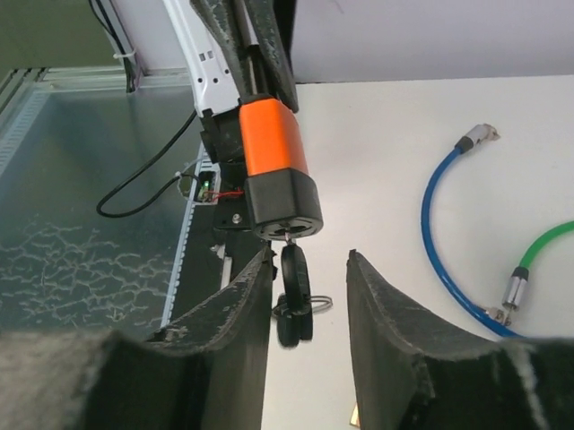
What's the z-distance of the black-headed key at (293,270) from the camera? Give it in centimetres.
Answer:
Somewhere near 13.1cm.
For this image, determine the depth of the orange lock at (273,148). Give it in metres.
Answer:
About 0.122m from the camera.
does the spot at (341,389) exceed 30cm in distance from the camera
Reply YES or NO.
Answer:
YES
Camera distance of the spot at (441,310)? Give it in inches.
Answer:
Close to 18.5in.
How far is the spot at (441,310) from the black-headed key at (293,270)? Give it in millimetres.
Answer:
Somewhere around 402mm.
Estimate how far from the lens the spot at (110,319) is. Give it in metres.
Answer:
Roughly 0.507m.
